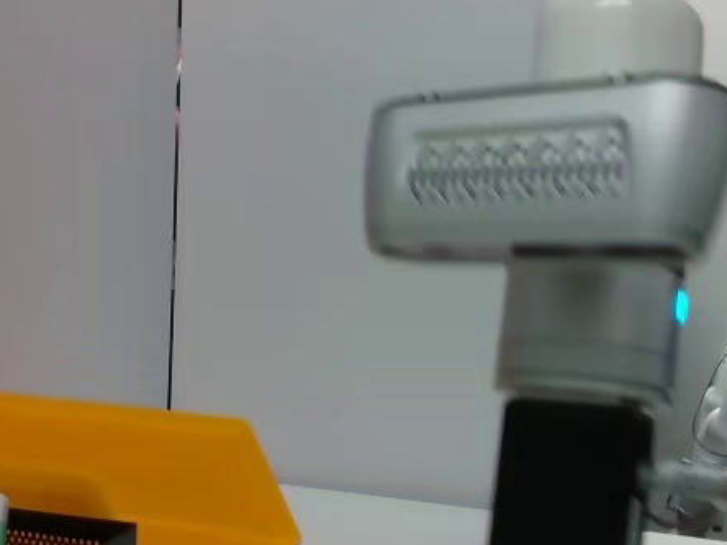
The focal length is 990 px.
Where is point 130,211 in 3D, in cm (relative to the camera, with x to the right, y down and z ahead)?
(-19.5, -5.1, 83.8)

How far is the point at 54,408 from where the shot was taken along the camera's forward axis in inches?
22.14

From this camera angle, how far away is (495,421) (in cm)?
82.5

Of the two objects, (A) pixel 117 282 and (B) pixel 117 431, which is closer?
(B) pixel 117 431

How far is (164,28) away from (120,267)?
21.5 centimetres

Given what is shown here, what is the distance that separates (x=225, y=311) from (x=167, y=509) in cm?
36.1

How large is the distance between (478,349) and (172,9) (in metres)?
0.399

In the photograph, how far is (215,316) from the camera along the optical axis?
35.08 inches

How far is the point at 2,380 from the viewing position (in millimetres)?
699

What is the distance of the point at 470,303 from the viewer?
0.829 metres

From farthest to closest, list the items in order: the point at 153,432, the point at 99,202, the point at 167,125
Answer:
1. the point at 167,125
2. the point at 99,202
3. the point at 153,432

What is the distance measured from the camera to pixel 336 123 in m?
0.854

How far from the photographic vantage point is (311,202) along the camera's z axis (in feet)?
2.831

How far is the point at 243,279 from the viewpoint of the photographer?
2.895ft

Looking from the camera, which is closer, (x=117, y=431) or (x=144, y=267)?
(x=117, y=431)

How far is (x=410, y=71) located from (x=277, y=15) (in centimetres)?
12.6

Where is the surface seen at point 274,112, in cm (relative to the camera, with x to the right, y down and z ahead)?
(-7.7, -13.9, 86.8)

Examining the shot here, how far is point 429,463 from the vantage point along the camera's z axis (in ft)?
2.763

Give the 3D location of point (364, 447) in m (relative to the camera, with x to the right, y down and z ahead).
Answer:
(0.001, 0.152, 0.857)

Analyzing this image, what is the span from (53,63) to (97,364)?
0.777ft

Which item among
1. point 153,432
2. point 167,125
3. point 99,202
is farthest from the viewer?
point 167,125

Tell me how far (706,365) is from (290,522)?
2016 mm

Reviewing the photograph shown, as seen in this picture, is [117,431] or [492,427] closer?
[117,431]
